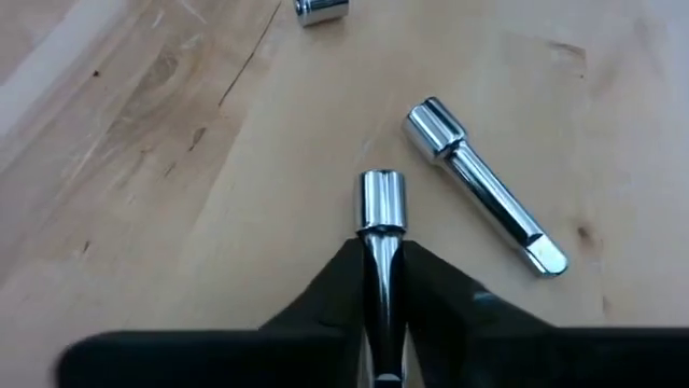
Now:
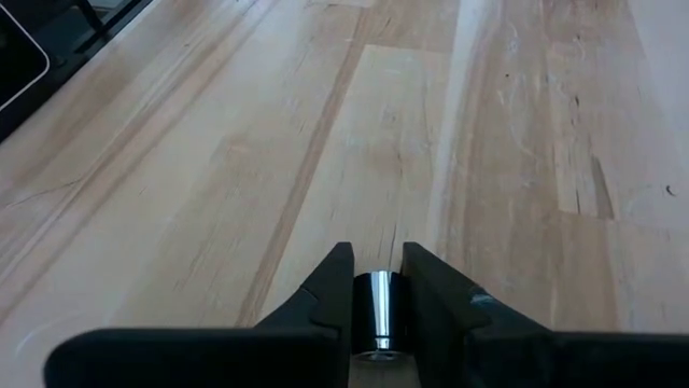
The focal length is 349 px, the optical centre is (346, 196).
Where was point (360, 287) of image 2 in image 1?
on the gripper
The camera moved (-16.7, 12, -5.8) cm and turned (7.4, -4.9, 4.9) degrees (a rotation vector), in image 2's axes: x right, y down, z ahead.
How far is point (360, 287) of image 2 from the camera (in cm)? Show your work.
Same point in image 1: it moves with the camera, so can't triangulate
Depth by eye ≈ 7.2 cm
